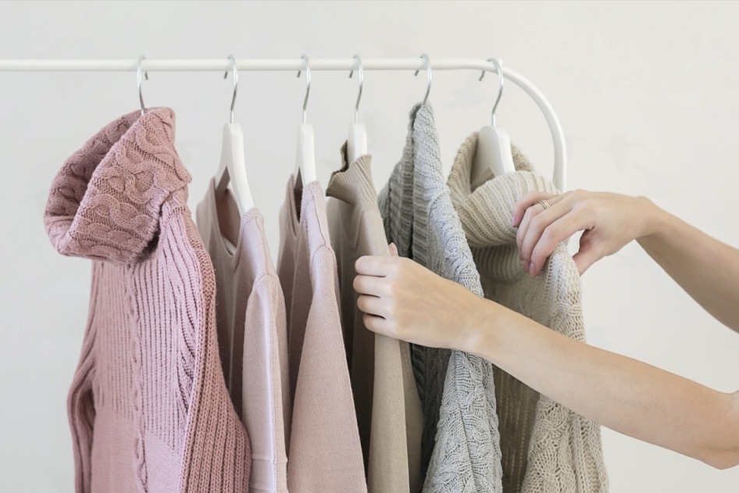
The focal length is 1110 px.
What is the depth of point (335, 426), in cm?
95.9
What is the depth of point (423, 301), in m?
0.979
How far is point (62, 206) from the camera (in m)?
1.057
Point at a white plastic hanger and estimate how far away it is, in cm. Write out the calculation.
Pixel: (233, 155)
Edge pixels: (230, 56), (243, 212)
Span in pixels = √((243 − 230)² + (212 − 56)²) = 157 px
Actual span ≈ 15.0 cm
Distance = focal length × actual span / span in pixels = 1110 × 15.0 / 157 = 106.1 cm
